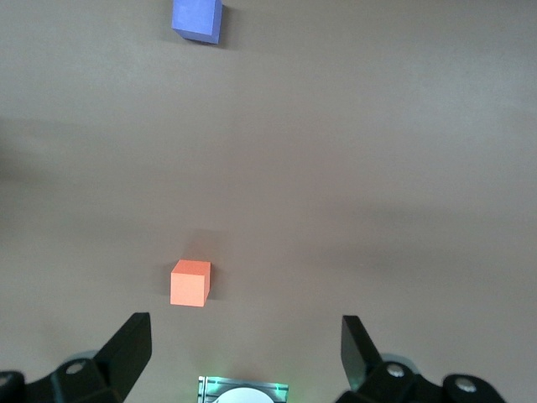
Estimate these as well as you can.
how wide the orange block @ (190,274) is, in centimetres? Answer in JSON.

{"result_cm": 6.6}

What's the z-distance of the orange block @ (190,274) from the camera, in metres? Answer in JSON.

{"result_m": 0.571}

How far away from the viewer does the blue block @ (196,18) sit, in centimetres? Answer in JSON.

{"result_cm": 46.6}

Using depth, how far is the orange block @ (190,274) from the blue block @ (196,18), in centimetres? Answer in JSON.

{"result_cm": 40.8}

